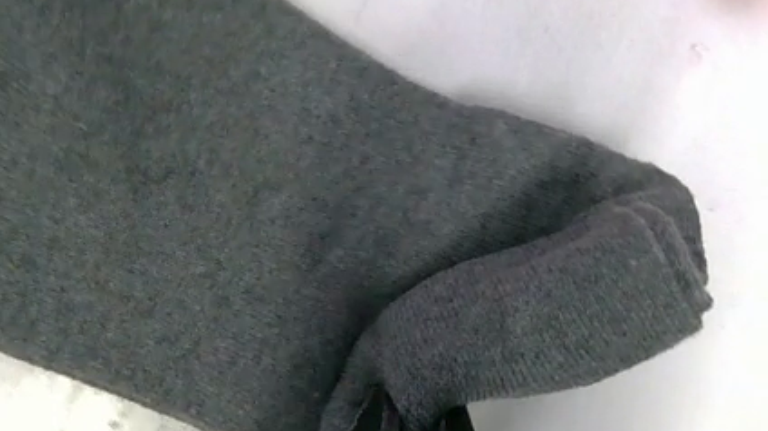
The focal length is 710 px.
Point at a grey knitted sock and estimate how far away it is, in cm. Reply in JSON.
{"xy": [153, 189], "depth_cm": 14.0}
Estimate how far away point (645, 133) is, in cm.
17.5
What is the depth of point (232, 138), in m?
0.144
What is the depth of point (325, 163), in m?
0.149
